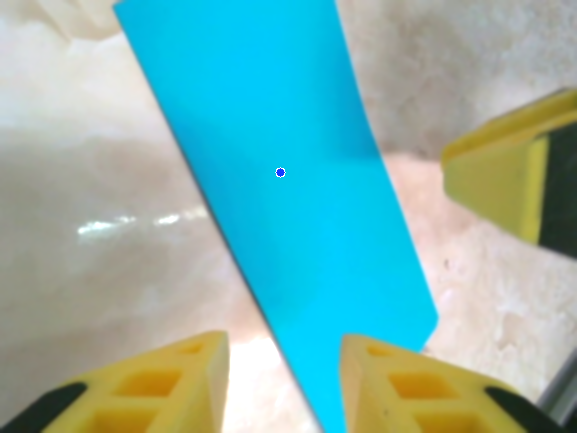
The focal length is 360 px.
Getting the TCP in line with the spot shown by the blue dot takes 0.2 centimeters to the left and 2.6 centimeters up.
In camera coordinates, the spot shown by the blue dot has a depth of 14.2 centimeters.
